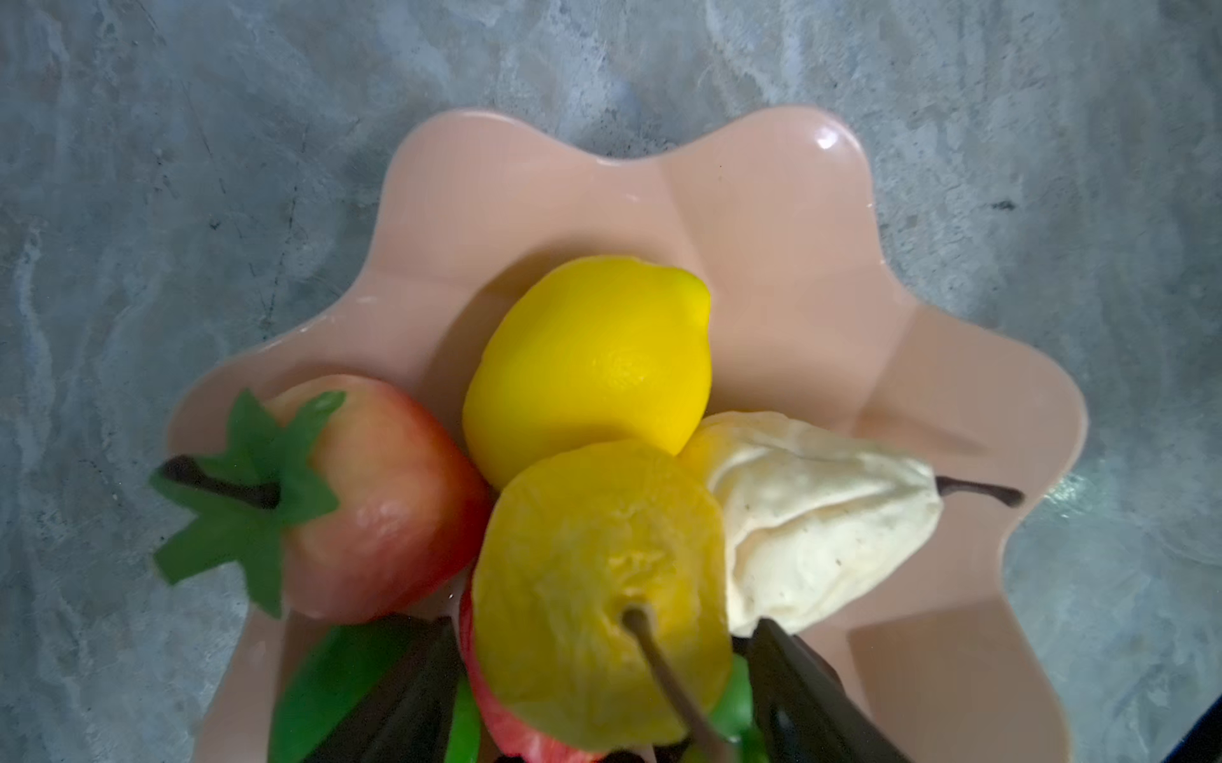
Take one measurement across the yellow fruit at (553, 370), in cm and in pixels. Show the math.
Physical size ≈ 6.5 cm
Opposite edges: (469, 387), (707, 340)
Size in the image = √((707 − 469)² + (387 − 340)²) = 243 px
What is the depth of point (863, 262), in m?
0.128
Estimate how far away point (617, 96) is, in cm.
17.2
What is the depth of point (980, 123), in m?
0.175
